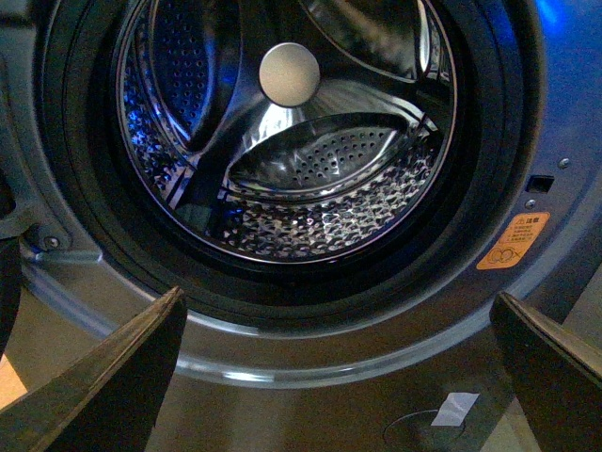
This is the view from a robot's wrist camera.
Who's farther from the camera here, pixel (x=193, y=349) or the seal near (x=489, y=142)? Pixel (x=193, y=349) is further.
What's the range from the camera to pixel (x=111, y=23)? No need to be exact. I'd say 24 cm.
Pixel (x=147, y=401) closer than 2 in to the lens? No
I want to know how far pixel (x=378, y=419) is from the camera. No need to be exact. 45 cm.
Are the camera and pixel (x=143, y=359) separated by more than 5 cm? Yes
